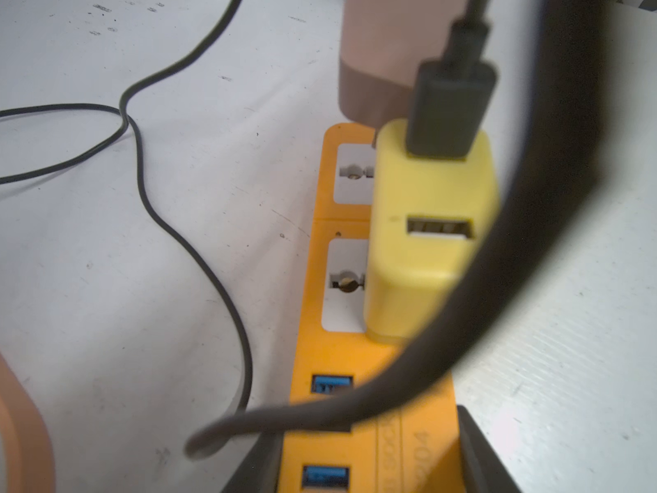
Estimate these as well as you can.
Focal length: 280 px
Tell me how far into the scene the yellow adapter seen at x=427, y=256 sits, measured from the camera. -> 66 mm.
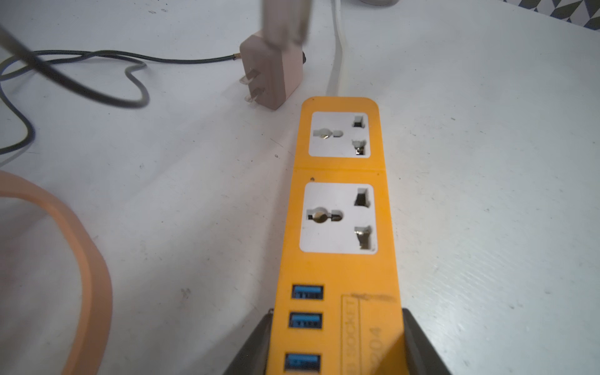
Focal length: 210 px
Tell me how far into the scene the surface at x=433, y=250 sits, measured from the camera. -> 123 mm.
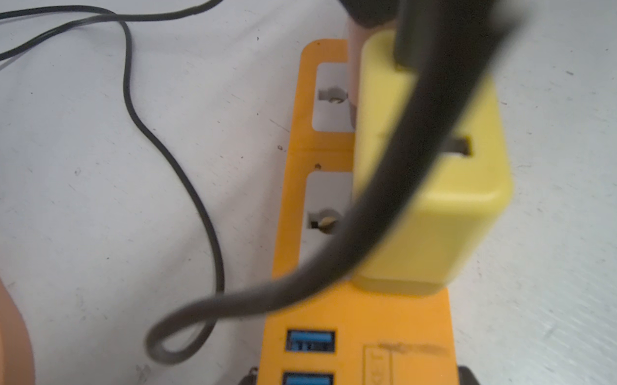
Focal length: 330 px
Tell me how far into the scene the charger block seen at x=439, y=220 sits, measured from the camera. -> 69 mm.
